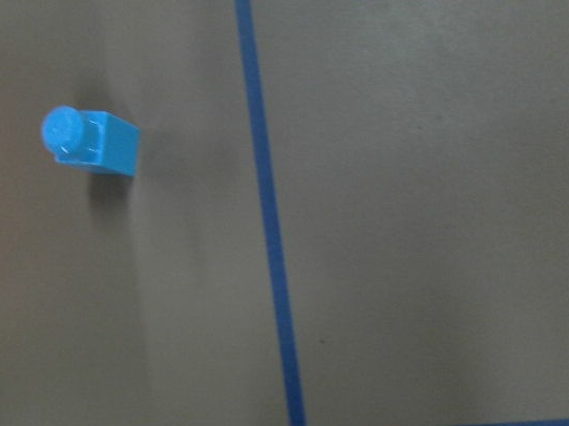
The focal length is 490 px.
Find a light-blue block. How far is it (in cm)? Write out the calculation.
Location: (95, 142)
Edge pixels: (41, 133), (137, 147)
Size in the image = sqrt((137 - 41)^2 + (147 - 133)^2) = 97 px
Real size ≈ 5.9 cm
Depth = focal length * real size / size in the image = 490 * 5.9 / 97 = 29.8 cm
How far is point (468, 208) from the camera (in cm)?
26.0
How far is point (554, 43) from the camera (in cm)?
25.1
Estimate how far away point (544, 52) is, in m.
0.25
